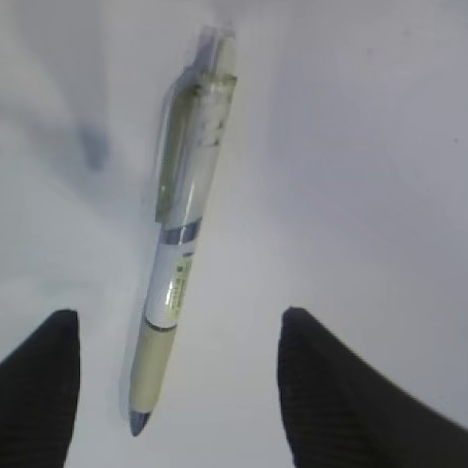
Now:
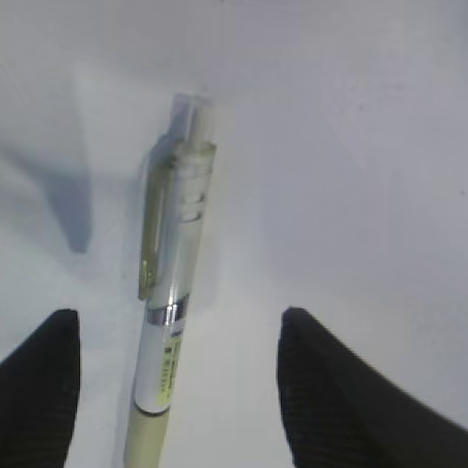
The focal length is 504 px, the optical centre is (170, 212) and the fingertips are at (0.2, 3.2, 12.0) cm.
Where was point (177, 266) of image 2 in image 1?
[193, 188]
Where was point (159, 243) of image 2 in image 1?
[178, 168]
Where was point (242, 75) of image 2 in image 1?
[265, 11]
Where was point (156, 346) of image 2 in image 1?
[169, 264]
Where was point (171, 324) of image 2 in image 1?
[184, 244]
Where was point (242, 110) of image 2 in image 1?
[262, 45]
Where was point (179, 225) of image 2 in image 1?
[198, 149]
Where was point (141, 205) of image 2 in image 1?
[163, 136]
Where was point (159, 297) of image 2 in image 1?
[175, 218]
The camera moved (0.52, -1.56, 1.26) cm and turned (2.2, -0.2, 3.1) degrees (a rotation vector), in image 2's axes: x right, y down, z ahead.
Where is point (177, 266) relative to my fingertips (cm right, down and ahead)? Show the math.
Match in image 1: (193, 188)
Lens distortion: small
Corrected for the turn = (193, 188) rotated by (-2.2, 0.2, -3.1) degrees = (194, 206)
Parallax in y = 206 - 266 = -60 px
Pixels from centre = 206 - 212 = -6 px
Depth = (focal length * move down - pixels from centre * move ahead) / parallax = (504 * (-1.56) - (-6) * 1.26) / (-60) = (-786.24 - (-7.56)) / (-60) = -778.68 / (-60) = 13.0 cm
Right of the camera = (x - centre x) * depth / focal length = (177 - 170) * 13.0 / 504 = 0.2 cm
Down from the camera = (y - centre y) * depth / focal length = (266 - 212) * 13.0 / 504 = 1.4 cm
Offset = (right, down, depth) - fingertips = (0.2, 1.4, 13.0) - (0.2, 3.2, 12.0) = (0.0, -1.8, 1.0) cm
Between the fingers? no
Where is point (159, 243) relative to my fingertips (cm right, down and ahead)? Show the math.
Match in image 1: (178, 168)
Lens distortion: small
Corrected for the turn = (178, 168) rotated by (-2.2, 0.2, -3.1) degrees = (178, 187)
Parallax in y = 187 - 243 = -56 px
Pixels from centre = 187 - 212 = -25 px
Depth = (focal length * move down - pixels from centre * move ahead) / parallax = (504 * (-1.56) - (-25) * 1.26) / (-56) = (-786.24 - (-31.5)) / (-56) = -754.74 / (-56) = 13.5 cm
Right of the camera = (x - centre x) * depth / focal length = (159 - 170) * 13.5 / 504 = -0.3 cm
Down from the camera = (y - centre y) * depth / focal length = (243 - 212) * 13.5 / 504 = 0.8 cm
Offset = (right, down, depth) - fingertips = (-0.3, 0.8, 13.5) - (0.2, 3.2, 12.0) = (-0.5, -2.4, 1.5) cm
Between the fingers? no
